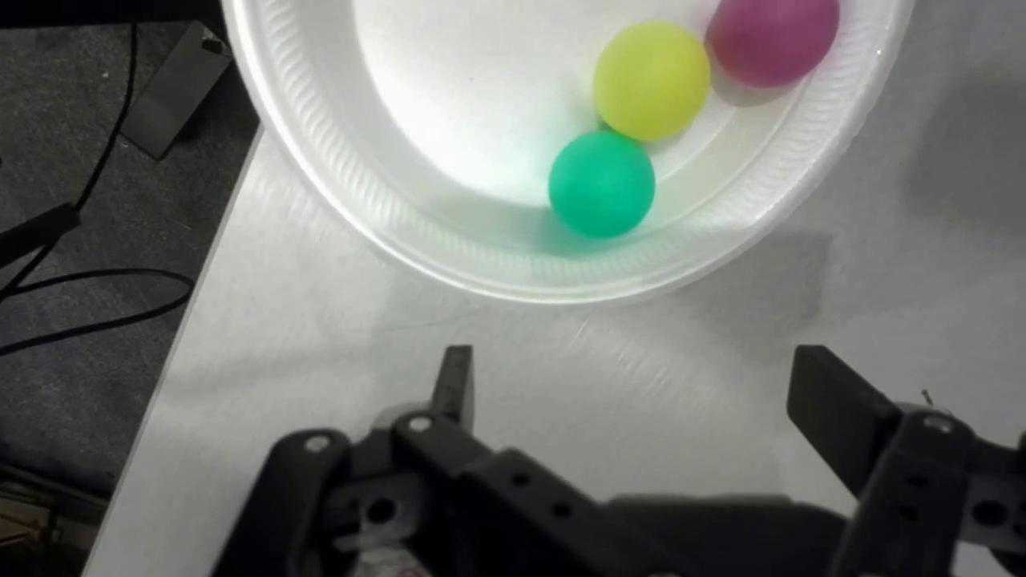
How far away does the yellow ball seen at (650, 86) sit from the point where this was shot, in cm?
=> ~19.3cm.
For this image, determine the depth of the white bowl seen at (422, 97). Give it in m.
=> ~0.224m.
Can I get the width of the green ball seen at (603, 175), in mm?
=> ~38mm.
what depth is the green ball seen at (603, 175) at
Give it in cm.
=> ~20.4cm.
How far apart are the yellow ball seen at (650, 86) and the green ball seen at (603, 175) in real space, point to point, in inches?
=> ~1.3in.
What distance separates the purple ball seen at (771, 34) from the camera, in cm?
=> ~19.3cm.
